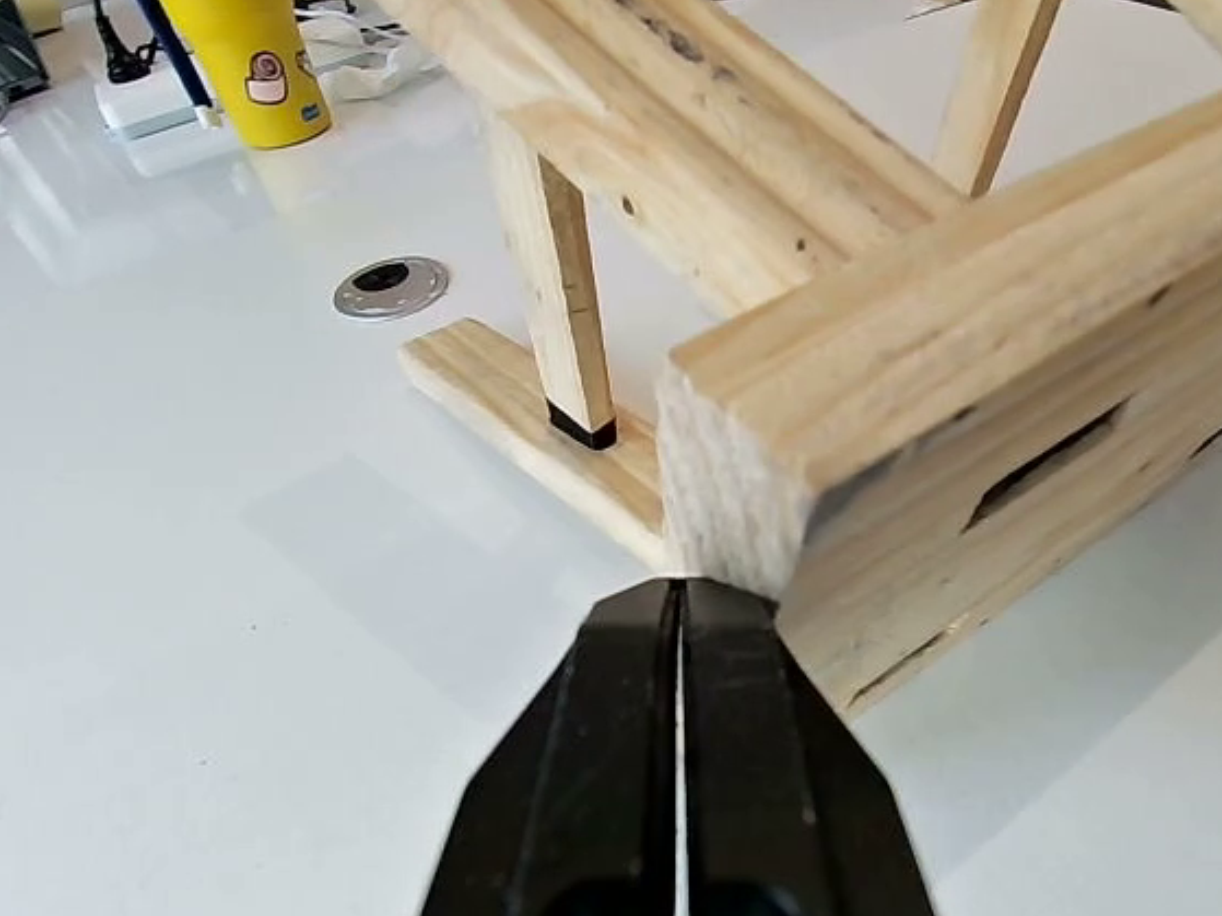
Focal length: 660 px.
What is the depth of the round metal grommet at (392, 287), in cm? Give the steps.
Real size ~ 5.8 cm
Edges: (334, 295), (447, 281)
Size in the image = sqrt((447 - 334)**2 + (295 - 281)**2) = 114 px
Depth = focal length * real size / size in the image = 660 * 5.8 / 114 = 33.6 cm
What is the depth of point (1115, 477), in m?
0.146
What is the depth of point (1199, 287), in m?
0.086
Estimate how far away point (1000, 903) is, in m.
0.154
